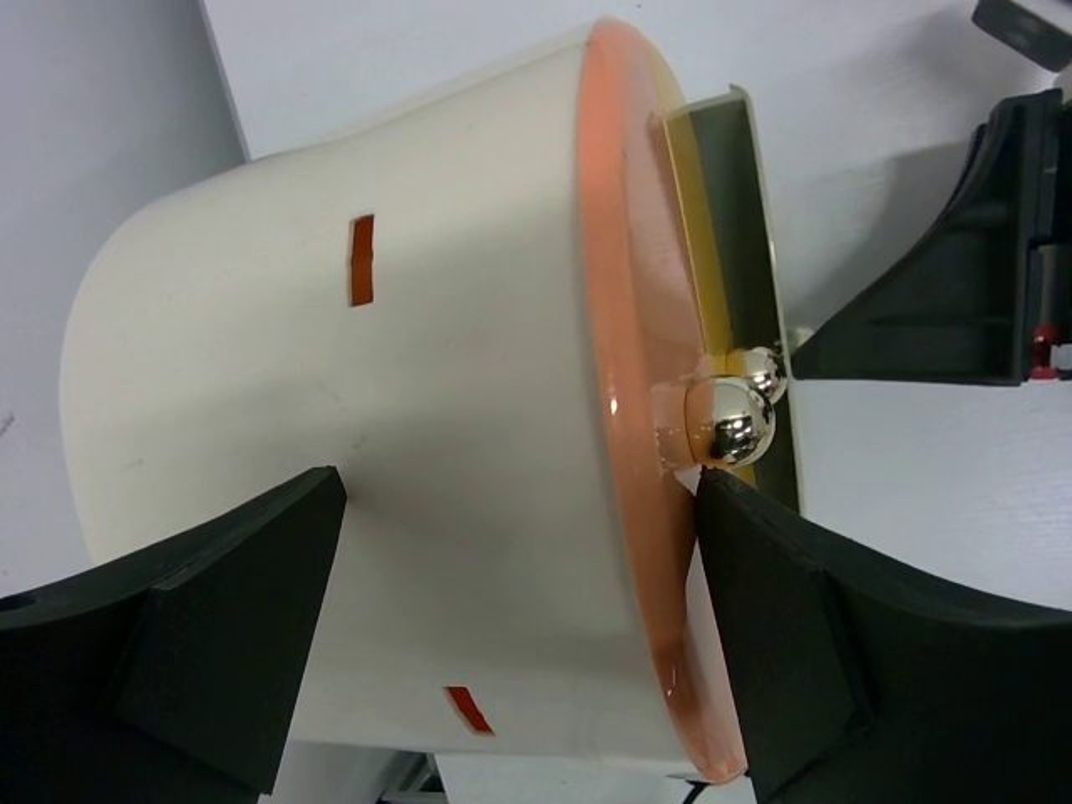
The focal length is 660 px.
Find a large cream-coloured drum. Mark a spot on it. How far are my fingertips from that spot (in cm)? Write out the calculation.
Where the fingertips would meet: at (512, 484), depth ≈ 14.9 cm
Large cream-coloured drum: at (438, 302), depth ≈ 12.2 cm
Forward = object depth - fingertip depth = 12.2 - 14.9 = -2.7 cm
Right of the fingertips ≈ -1.3 cm
Down from the fingertips ≈ -3.7 cm
Straight-line distance = sqrt(forward^2 + right^2 + down^2) = sqrt((-2.7)^2 + (-1.3)^2 + (-3.7)^2) = 4.8 cm
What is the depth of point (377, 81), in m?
0.37
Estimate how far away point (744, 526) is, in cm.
11.4
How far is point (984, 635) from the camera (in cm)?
5.3
